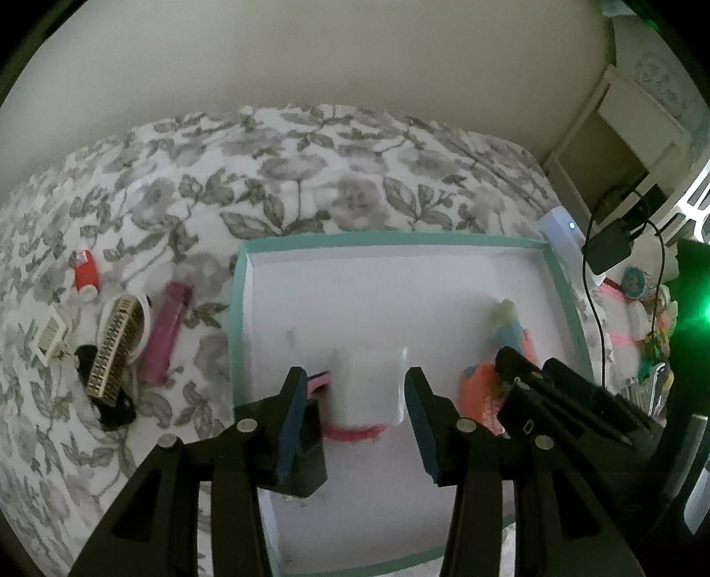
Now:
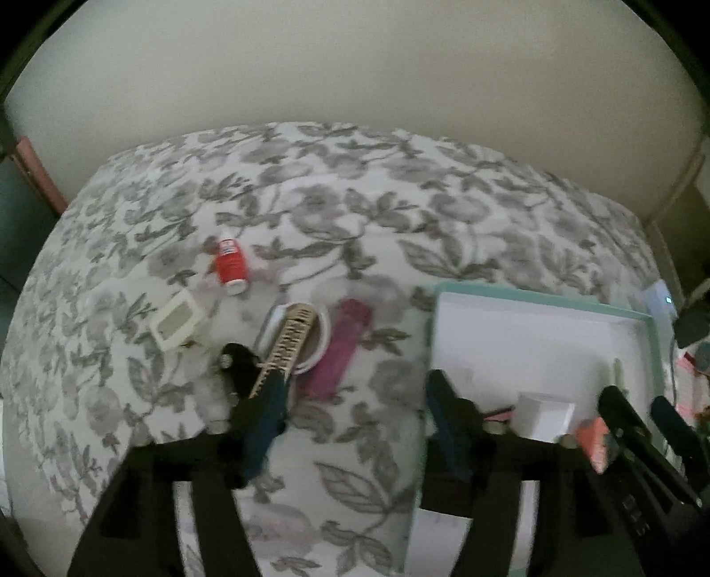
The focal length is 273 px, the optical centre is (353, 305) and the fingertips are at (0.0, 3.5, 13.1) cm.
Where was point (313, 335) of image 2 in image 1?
[141, 324]
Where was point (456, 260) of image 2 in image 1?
[278, 220]
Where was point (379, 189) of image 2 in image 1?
[212, 168]
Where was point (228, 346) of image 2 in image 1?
[80, 349]
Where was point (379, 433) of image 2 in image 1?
[211, 411]
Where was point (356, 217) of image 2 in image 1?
[185, 201]
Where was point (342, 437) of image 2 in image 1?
[180, 419]
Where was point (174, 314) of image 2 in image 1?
[47, 330]
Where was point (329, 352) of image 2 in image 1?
[154, 337]
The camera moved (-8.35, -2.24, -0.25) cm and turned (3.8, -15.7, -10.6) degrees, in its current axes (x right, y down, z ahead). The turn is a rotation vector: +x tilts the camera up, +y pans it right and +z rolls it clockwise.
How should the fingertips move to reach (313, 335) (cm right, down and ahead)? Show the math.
In image 1: (141, 324)
Lens distortion: too large to triangulate
Estimated depth ≈ 19.5 cm
Right of the camera = (x - centre x) * depth / focal length = (313 - 353) * 19.5 / 273 = -2.9 cm
Down from the camera = (y - centre y) * depth / focal length = (335 - 305) * 19.5 / 273 = 2.1 cm
Offset = (right, down, depth) - fingertips = (-2.9, 2.1, 19.5) - (0.0, 3.5, 13.1) = (-2.9, -1.4, 6.4) cm
Between the fingers? no
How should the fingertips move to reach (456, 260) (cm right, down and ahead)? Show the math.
In image 1: (278, 220)
Lens distortion: too large to triangulate
Estimated depth ≈ 23.7 cm
Right of the camera ≈ 9.5 cm
Down from the camera ≈ -4.1 cm
Offset = (right, down, depth) - fingertips = (9.5, -4.1, 23.7) - (0.0, 3.5, 13.1) = (9.5, -7.6, 10.6) cm
Between the fingers? no
